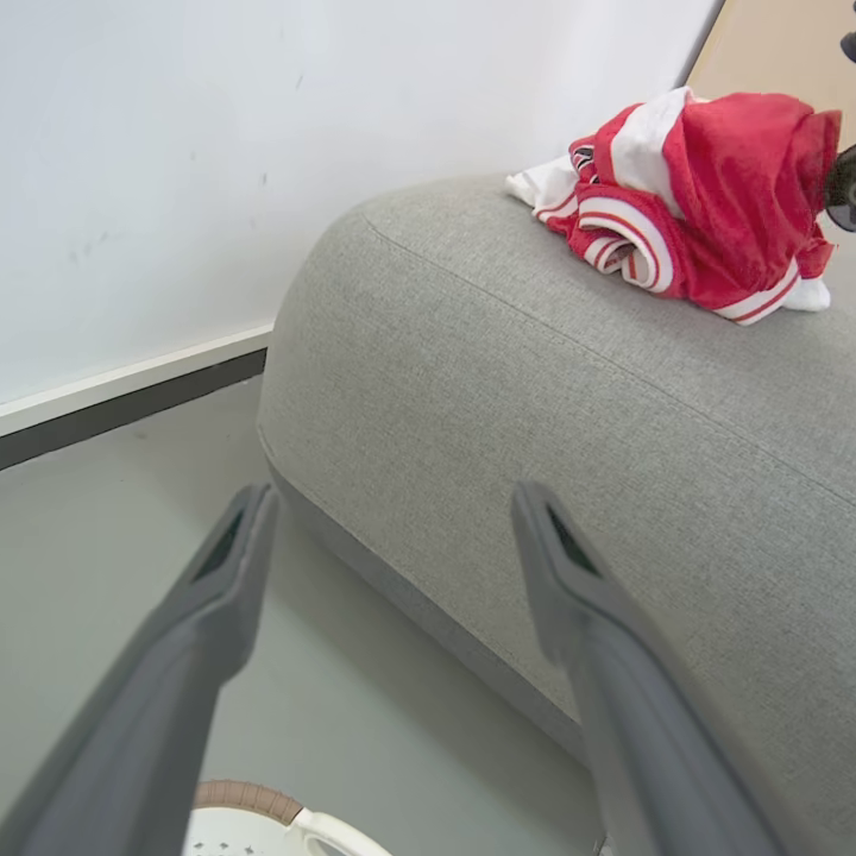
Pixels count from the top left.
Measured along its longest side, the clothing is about 19.2 centimetres.
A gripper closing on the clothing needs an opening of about 11.6 centimetres.
